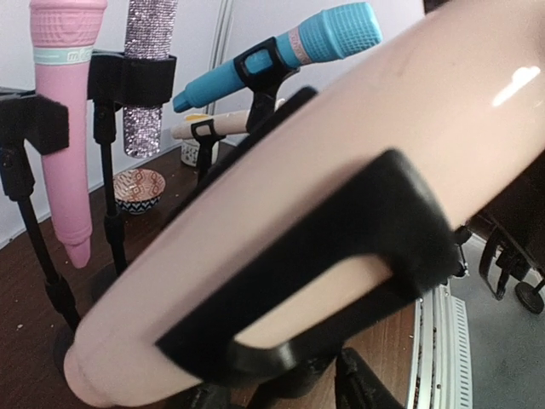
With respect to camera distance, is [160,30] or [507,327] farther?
[507,327]

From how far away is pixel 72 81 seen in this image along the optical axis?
0.116 meters

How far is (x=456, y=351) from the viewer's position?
1.333 ft

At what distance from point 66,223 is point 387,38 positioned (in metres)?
0.785

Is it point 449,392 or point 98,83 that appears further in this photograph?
point 449,392

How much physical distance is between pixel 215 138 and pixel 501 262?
392 millimetres

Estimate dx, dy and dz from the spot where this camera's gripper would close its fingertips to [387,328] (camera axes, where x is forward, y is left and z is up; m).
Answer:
(0.341, -0.181, -0.141)

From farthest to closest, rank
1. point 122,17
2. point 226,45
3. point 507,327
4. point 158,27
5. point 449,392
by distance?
1. point 226,45
2. point 507,327
3. point 122,17
4. point 449,392
5. point 158,27

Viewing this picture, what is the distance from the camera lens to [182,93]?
0.279 metres

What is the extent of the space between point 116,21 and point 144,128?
43.3 cm

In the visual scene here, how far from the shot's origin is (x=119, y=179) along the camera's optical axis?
519mm

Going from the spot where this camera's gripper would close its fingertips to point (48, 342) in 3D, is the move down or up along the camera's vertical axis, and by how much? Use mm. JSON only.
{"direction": "down", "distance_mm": 120}

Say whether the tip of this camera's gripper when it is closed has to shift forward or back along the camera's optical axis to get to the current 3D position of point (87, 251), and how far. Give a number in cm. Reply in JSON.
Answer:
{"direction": "forward", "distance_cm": 10.5}

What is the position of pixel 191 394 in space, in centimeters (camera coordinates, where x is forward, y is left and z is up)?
(6.3, 2.3, -4.7)

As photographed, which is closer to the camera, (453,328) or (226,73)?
(226,73)

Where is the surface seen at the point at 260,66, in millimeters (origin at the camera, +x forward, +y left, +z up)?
(226, 17, 126)

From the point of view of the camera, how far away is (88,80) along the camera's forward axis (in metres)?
0.187

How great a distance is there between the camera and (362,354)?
385mm

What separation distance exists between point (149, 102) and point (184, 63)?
0.603 metres

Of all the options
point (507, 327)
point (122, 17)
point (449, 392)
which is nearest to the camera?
point (449, 392)

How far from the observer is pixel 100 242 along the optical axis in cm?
43.8

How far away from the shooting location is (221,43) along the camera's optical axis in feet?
2.513

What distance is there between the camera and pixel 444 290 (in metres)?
0.536

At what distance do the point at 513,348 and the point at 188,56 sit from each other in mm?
1073

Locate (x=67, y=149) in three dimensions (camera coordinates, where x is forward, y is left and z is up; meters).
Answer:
(0.136, 0.127, 0.038)

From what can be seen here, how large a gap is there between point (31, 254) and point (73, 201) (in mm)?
364

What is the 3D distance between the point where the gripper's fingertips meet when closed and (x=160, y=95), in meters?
0.218
